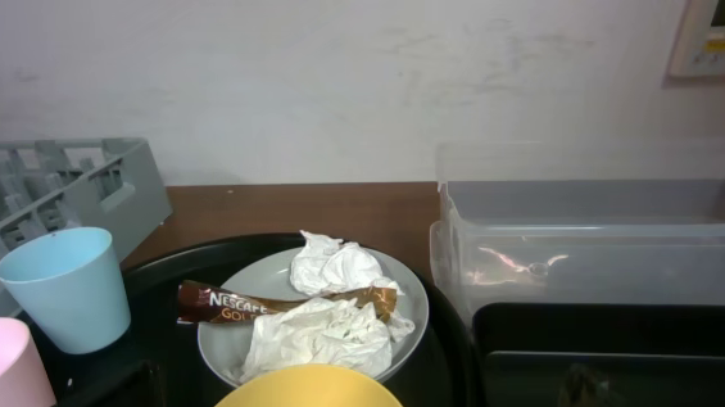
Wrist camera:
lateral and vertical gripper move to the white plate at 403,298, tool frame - 3.8cm to the right, then 13.9cm down
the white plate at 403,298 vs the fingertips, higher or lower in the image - higher
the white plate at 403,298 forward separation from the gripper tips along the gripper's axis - 24.2cm
